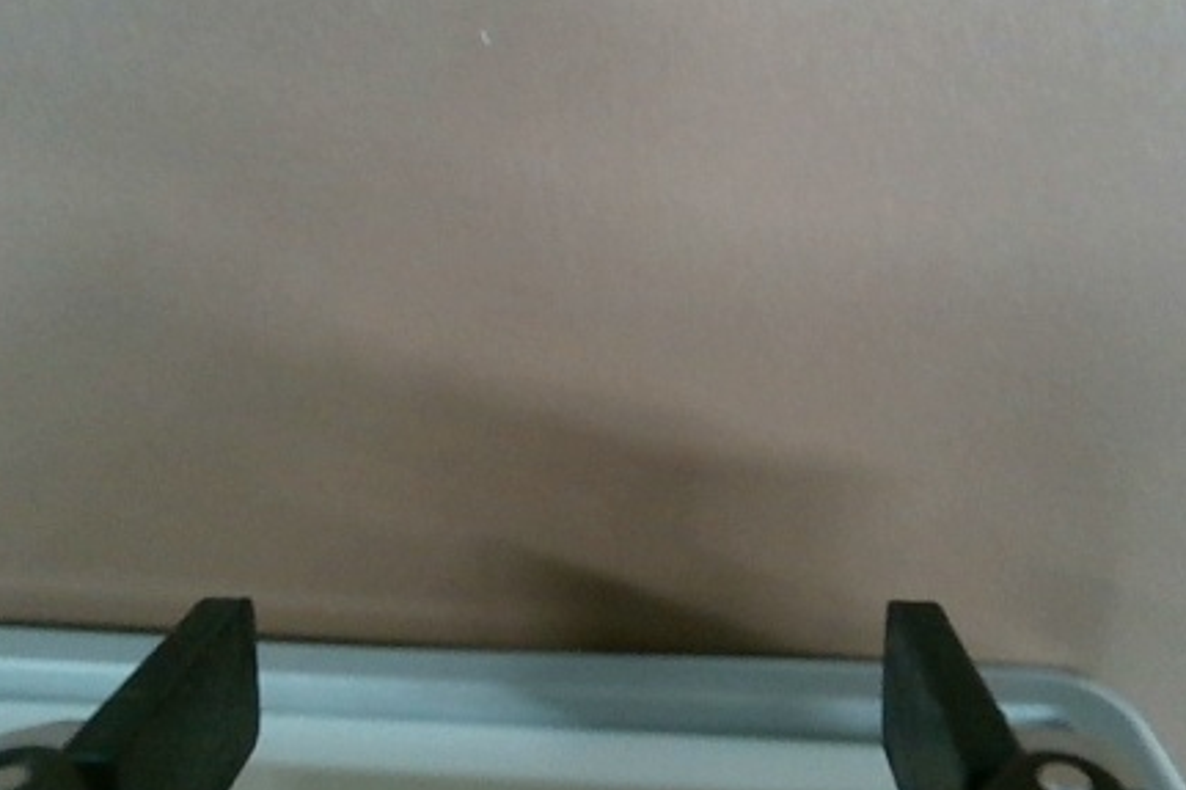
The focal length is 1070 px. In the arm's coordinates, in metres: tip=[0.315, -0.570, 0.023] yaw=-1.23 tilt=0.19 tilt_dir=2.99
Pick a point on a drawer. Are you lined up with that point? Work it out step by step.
Drawer: pixel (659, 747)
Going straight down, the gripper lands at: (599, 549)
Offset right in the image ≈ 0.011 m
Offset up in the image ≈ -0.031 m
Image right, in the arm's axes = (cos(yaw), sin(yaw)) = (cos(-1.23), sin(-1.23)) = (0.334, -0.942)
Image up, in the arm's axes = (-sin(yaw), cos(yaw)) = (0.942, 0.334)
Move = offset right · image right + offset up · image up = 0.011 · (0.334, -0.942) + (-0.031) · (0.942, 0.334) = (-0.026, -0.021) m
New position = tip + move = (0.315, -0.570) + (-0.026, -0.021) = (0.289, -0.591) m
Distance to move = √((-0.026)² + (-0.021)²) = 0.033 m
Lined up (within 0.02 m)? 0.033 ≥ 0.02, so no
